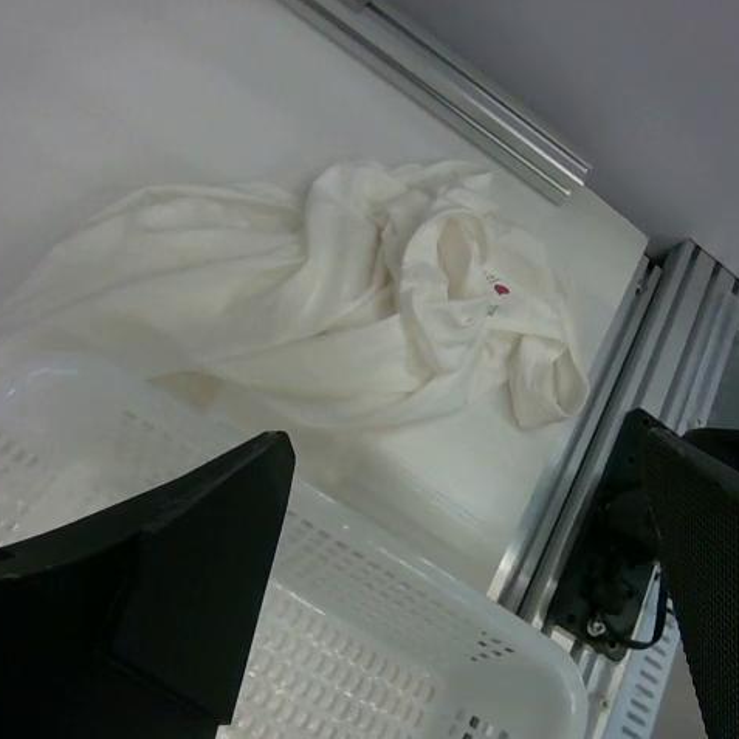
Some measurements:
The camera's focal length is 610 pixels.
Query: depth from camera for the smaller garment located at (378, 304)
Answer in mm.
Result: about 394 mm
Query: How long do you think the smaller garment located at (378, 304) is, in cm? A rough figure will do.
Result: about 38 cm
